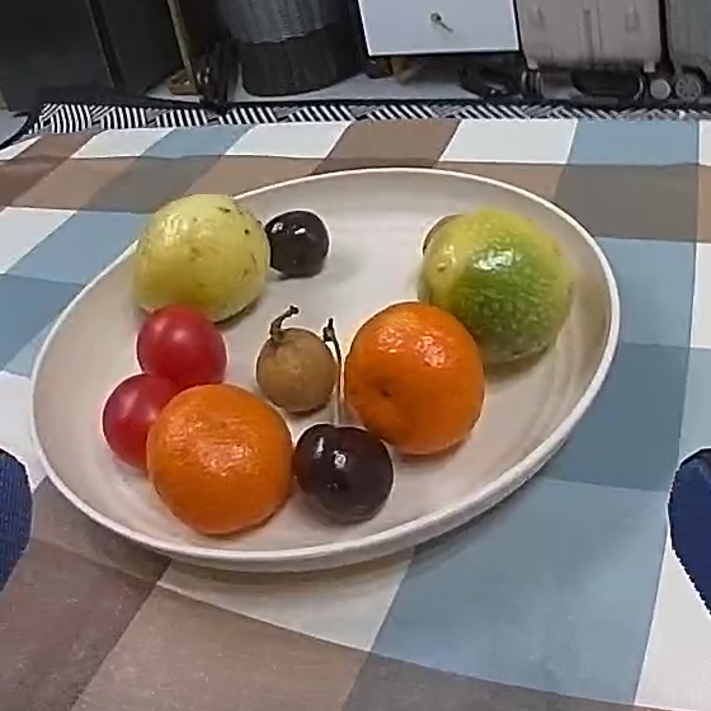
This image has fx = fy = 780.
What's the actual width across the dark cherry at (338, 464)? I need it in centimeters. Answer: approx. 2.8 cm
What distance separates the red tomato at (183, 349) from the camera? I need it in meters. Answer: approx. 0.246 m
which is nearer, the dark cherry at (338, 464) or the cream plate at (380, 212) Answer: the dark cherry
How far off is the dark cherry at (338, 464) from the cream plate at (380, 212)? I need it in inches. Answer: approx. 5.9 in
